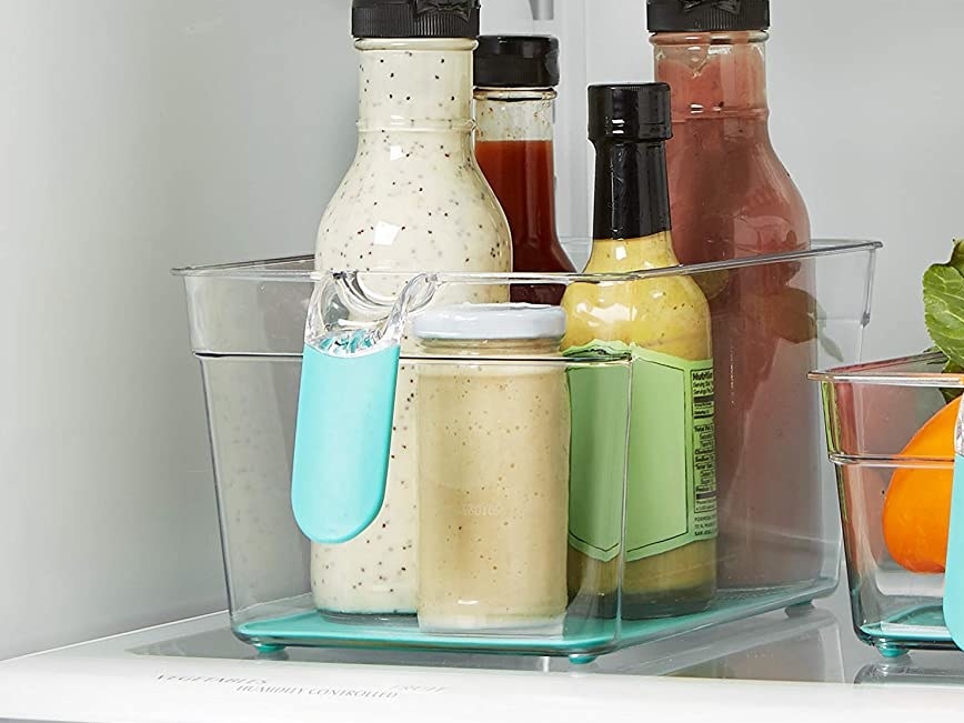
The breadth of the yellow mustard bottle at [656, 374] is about 0.05 metres.
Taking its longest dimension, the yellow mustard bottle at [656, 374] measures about 0.18 metres.
